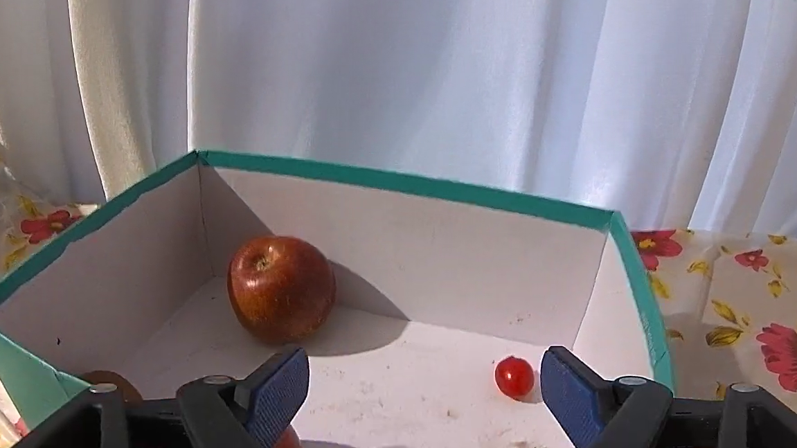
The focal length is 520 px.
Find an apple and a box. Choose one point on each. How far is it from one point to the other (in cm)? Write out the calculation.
Apple: at (278, 280), depth ≈ 30.5 cm
Box: at (451, 277), depth ≈ 33.7 cm
Gap across the image ≈ 10.6 cm
Depth gap = 33.7 − 30.5 = 3.2 cm
Straight-line distance = √(gap across the image² + depth gap²) = √(10.6² + 3.2²) = 11.1 cm
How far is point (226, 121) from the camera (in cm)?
42.7
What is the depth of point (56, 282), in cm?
22.1
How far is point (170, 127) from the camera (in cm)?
43.9
